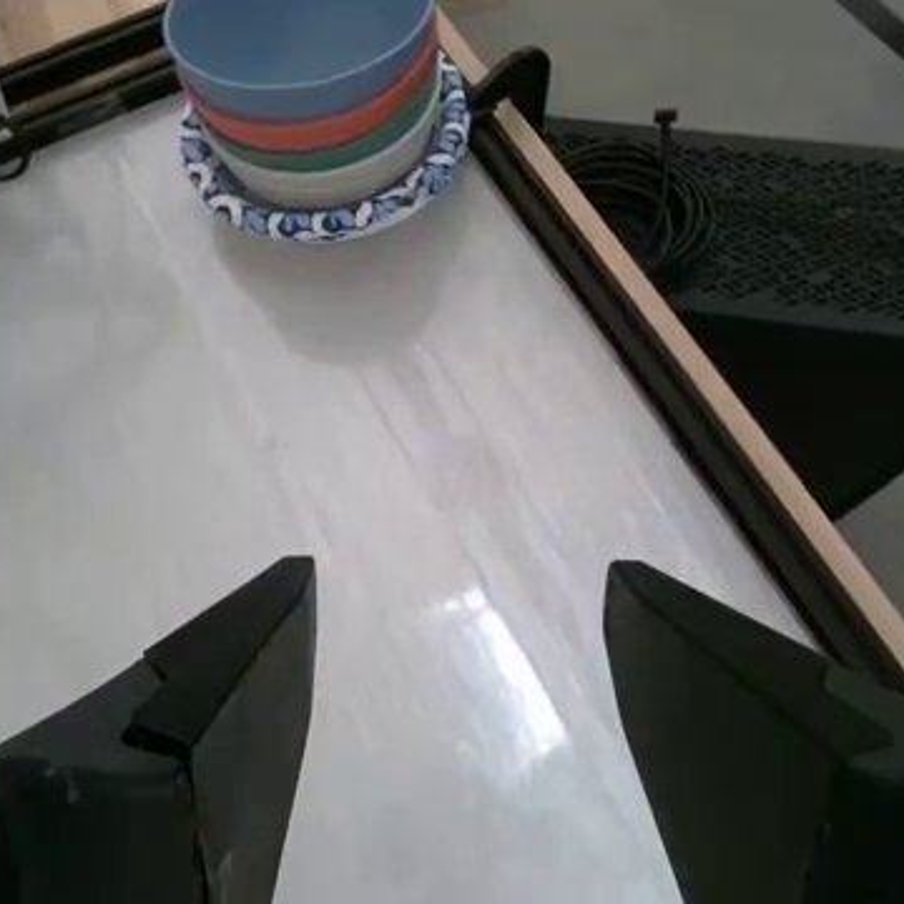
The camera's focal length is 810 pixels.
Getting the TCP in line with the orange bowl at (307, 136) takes 5.1cm to the left and 6.4cm up.
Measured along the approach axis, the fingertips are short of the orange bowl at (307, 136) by 37.9cm.
